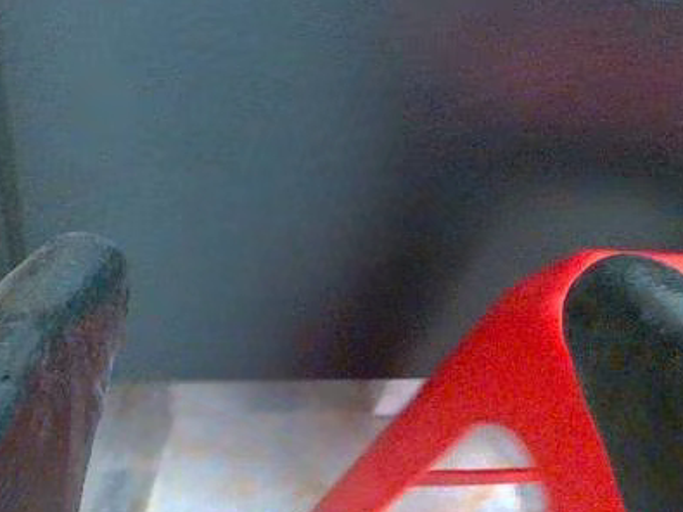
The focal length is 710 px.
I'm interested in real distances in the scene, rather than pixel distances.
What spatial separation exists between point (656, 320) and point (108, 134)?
11.62 inches

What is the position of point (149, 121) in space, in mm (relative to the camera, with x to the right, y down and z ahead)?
(-91, -64, 330)

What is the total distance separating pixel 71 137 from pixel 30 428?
0.292 meters

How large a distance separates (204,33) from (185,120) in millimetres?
47

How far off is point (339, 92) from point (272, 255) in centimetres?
11.6

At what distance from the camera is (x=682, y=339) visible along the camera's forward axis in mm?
79

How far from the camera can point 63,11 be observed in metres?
0.282

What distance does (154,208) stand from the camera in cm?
37.0

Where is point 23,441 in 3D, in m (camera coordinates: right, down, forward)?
(-0.029, 0.017, 0.063)

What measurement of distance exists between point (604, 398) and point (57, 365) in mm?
68

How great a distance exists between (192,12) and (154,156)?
3.16 inches

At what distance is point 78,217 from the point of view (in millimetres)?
366

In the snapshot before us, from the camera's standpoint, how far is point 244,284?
1.407 ft

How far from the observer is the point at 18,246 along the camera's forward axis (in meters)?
0.373

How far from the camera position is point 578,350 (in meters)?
0.102

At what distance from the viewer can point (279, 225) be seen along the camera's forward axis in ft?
1.302

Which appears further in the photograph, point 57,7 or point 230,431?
point 230,431

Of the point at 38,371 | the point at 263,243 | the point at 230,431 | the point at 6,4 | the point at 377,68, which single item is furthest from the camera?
the point at 230,431

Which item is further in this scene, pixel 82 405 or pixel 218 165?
pixel 218 165

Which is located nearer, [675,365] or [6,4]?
[675,365]

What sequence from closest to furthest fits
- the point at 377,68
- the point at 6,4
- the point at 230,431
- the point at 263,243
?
the point at 6,4, the point at 377,68, the point at 263,243, the point at 230,431

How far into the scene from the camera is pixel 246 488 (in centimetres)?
70.4

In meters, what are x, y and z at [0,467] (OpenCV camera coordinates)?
(-0.029, 0.018, 0.059)
